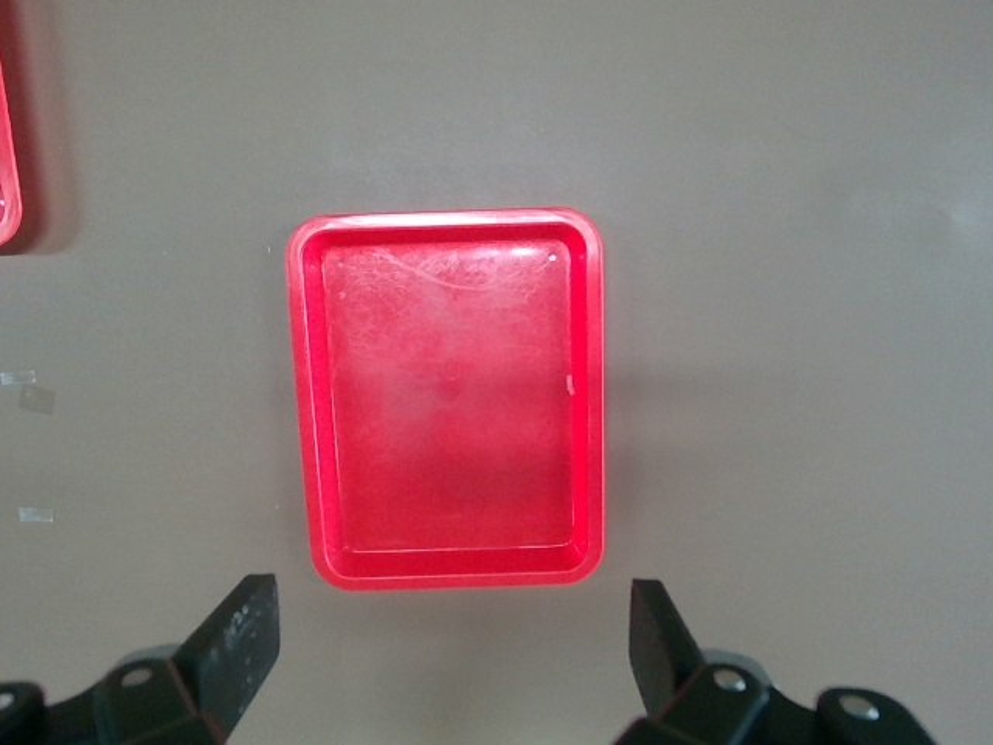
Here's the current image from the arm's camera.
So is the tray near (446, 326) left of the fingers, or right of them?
Left

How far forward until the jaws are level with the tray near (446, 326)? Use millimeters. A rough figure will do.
383 mm

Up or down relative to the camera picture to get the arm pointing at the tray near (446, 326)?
Up

